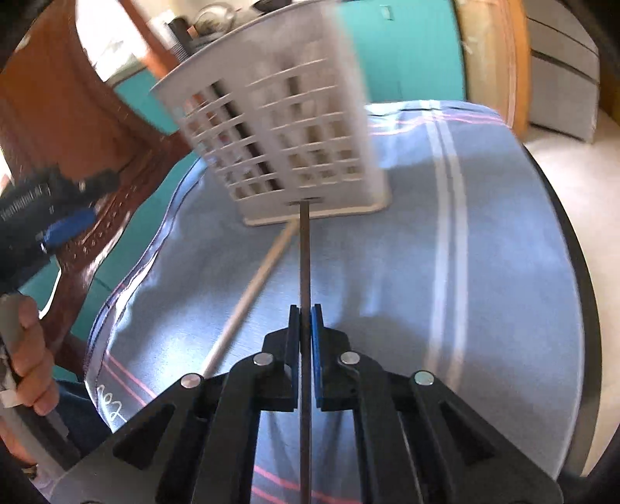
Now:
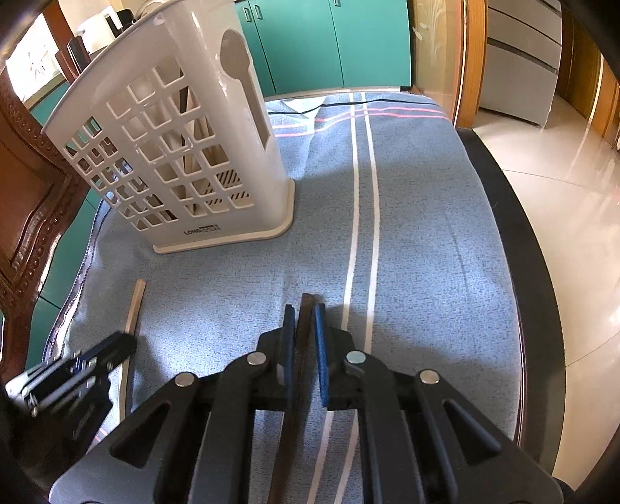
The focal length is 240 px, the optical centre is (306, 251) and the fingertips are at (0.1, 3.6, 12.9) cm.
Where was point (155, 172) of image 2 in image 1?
[274, 140]
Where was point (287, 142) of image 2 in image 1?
[372, 139]
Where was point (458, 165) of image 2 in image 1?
[520, 165]
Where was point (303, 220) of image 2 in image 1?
[395, 201]
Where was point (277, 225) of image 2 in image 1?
[377, 202]
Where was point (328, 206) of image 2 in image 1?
[415, 191]
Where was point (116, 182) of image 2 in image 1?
[227, 146]
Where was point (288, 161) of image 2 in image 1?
[376, 155]
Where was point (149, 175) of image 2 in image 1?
[266, 142]
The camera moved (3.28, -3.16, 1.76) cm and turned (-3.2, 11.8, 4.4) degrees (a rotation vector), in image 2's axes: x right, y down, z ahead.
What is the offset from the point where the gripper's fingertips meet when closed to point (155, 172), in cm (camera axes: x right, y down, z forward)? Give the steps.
In image 1: (274, 140)
Lens distortion: too large to triangulate
Depth by eye ≈ 11.3 cm
Right of the camera ≈ -8.7 cm
Down from the camera ≈ -4.6 cm
Offset = (right, down, depth) - fingertips = (-8.7, -4.6, 11.3) - (0.1, 3.6, 12.9) = (-8.8, -8.2, -1.6) cm
Is that point where the fingertips would close? no
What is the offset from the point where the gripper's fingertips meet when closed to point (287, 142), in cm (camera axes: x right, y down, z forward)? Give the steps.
In image 1: (372, 139)
Lens distortion: too large to triangulate
Depth by eye ≈ 21.7 cm
Right of the camera ≈ -1.9 cm
Down from the camera ≈ -10.7 cm
Offset = (right, down, depth) - fingertips = (-1.9, -10.7, 21.7) - (0.1, 3.6, 12.9) = (-2.0, -14.3, 8.8) cm
Is that point where the fingertips would close? no
